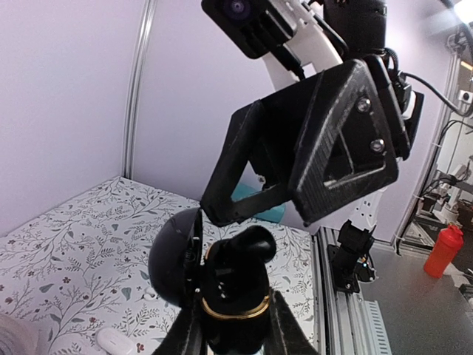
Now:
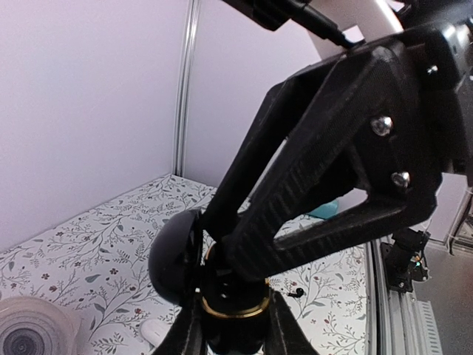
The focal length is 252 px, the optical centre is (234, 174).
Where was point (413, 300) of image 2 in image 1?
[360, 300]
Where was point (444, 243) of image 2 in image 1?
[391, 244]
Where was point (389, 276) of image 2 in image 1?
[335, 278]
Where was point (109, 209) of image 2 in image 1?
[58, 215]
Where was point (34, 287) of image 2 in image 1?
out of view
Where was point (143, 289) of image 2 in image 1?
[96, 297]
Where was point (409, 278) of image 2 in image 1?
[355, 279]
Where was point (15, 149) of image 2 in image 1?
out of view
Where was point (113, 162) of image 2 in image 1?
[62, 166]
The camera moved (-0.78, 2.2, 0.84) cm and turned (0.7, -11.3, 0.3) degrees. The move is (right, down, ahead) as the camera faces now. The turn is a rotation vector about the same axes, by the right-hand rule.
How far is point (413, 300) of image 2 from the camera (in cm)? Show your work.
Same point in image 1: (360, 300)
Lens distortion: too large to triangulate
Estimated depth ≈ 40.6 cm
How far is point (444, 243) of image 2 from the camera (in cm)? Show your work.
Same point in image 1: (391, 244)
Lens distortion: too large to triangulate
Estimated depth ≈ 61.7 cm
